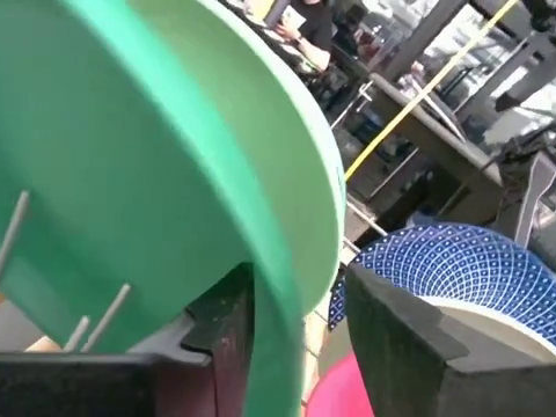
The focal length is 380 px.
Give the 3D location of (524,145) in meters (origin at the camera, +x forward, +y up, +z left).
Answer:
(0.588, 0.096, -0.373)

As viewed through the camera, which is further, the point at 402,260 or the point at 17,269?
the point at 402,260

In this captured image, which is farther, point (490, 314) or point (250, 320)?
point (490, 314)

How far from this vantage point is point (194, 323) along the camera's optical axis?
6.7cm

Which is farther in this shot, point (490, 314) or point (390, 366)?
point (490, 314)

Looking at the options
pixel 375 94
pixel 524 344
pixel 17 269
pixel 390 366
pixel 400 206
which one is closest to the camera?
pixel 390 366

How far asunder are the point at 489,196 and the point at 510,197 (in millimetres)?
164

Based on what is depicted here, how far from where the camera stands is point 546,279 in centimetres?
35.3

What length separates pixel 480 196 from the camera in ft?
2.486

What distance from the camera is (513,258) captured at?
36.2cm

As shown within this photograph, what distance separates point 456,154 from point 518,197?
259 millimetres

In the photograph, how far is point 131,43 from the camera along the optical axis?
7.0cm

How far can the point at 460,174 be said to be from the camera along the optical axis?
82.0 centimetres

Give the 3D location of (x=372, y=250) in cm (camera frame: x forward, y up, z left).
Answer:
(37.3, -4.2, -9.2)

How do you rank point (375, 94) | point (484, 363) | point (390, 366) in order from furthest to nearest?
point (375, 94) → point (390, 366) → point (484, 363)

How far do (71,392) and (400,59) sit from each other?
93.6cm

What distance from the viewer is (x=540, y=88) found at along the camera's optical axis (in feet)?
2.511

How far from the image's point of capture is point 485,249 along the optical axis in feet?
1.201

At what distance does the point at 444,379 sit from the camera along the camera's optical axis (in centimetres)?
5.7

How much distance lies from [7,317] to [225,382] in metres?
0.280

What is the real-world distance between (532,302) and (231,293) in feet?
1.261

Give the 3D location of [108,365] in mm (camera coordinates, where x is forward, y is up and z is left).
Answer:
(34, -15, 16)

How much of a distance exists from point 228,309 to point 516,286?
0.382m
